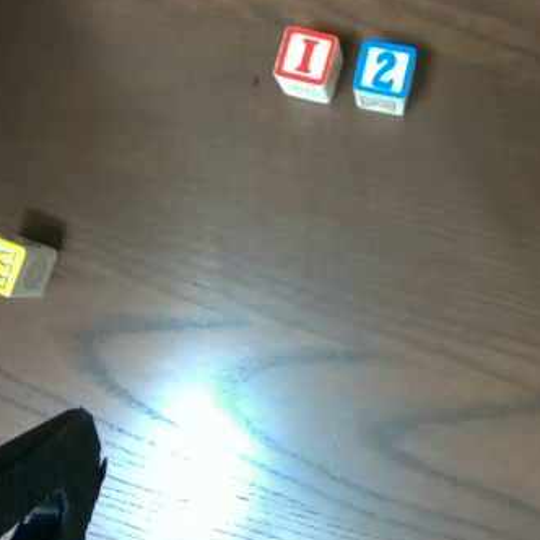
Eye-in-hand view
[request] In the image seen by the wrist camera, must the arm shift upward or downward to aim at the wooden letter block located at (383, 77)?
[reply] up
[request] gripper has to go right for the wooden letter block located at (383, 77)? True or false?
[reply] true
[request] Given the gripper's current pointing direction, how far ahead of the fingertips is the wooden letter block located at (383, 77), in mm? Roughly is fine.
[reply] 229 millimetres
